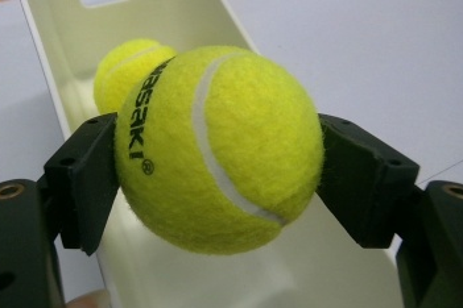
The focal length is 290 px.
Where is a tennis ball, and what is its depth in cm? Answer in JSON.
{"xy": [218, 140], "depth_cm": 7.4}
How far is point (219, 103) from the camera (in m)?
0.07
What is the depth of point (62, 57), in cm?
19.9
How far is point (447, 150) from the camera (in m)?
0.23
